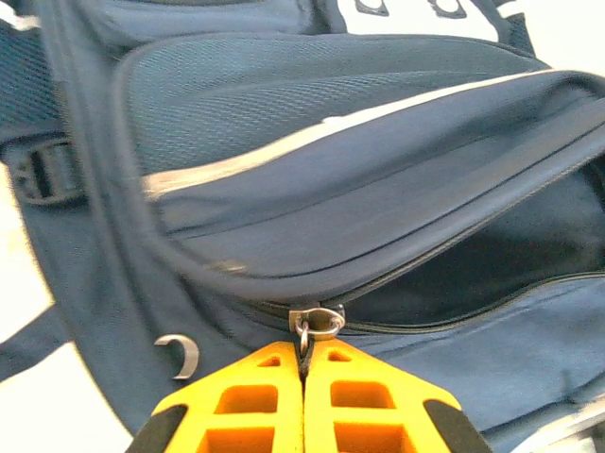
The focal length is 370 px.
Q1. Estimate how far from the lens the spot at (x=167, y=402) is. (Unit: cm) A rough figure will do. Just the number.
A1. 6

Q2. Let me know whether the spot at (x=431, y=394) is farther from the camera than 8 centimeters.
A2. No.

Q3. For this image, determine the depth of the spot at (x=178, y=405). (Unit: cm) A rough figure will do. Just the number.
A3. 6

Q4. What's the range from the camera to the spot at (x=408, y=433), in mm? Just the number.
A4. 56

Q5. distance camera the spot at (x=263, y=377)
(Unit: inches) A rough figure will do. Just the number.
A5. 3

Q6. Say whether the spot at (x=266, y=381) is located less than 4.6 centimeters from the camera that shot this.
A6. No.

